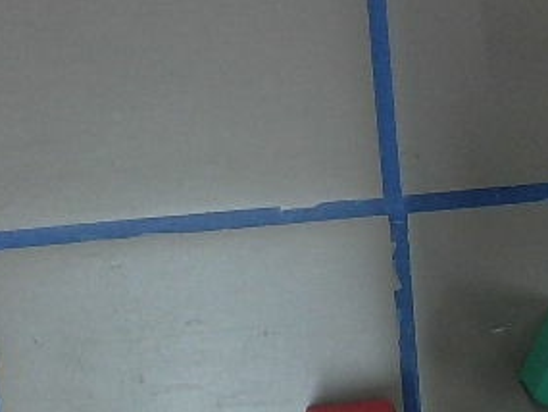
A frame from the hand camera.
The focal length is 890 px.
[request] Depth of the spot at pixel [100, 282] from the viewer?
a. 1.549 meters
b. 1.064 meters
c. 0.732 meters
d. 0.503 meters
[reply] d
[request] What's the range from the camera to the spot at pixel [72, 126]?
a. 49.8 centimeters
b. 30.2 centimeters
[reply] a
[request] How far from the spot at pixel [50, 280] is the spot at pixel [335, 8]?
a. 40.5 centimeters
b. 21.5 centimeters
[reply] b
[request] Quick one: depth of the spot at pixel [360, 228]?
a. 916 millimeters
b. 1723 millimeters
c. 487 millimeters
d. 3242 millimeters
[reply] c
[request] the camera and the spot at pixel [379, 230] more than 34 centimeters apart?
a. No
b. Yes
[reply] b
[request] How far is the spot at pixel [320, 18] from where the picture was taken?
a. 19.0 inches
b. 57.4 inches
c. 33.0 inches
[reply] a
